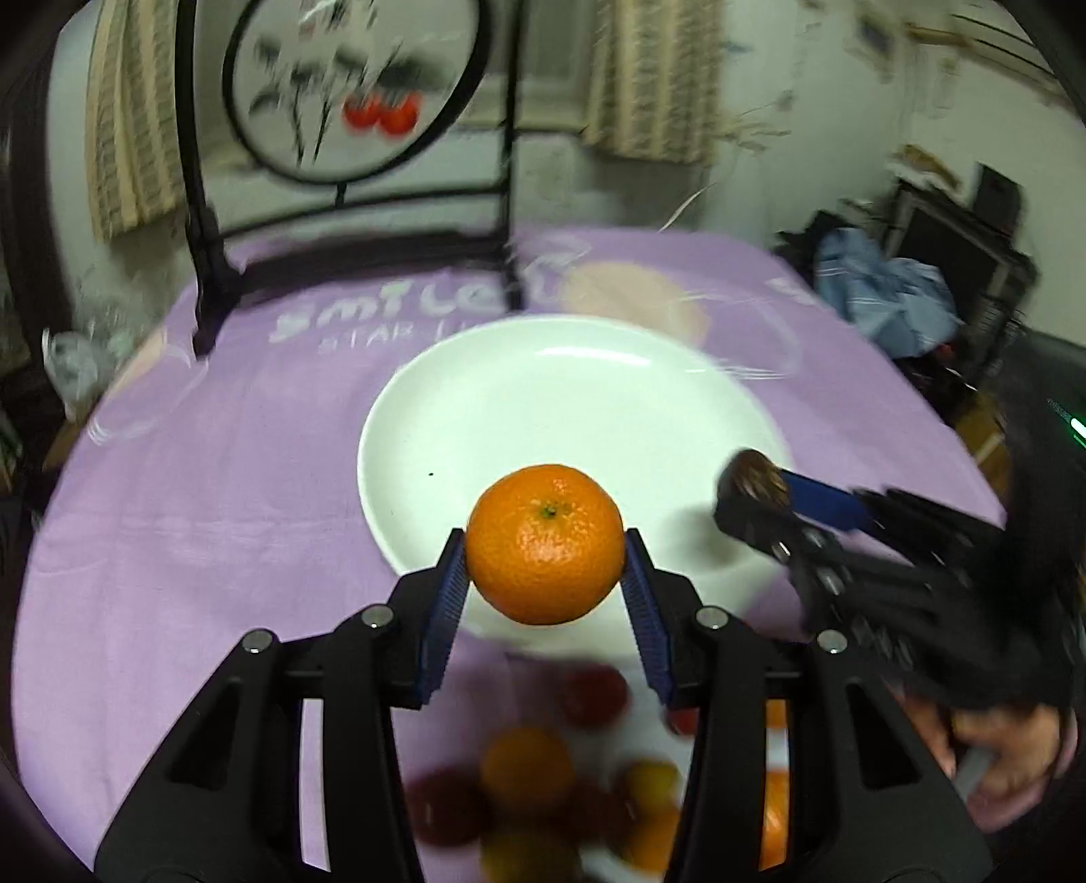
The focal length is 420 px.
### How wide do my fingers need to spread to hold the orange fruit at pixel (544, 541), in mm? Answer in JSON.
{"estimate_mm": 42}

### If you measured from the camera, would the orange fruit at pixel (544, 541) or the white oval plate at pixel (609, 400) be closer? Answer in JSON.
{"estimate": "orange fruit"}

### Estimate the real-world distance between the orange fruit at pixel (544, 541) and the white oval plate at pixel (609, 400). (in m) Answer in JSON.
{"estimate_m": 0.211}

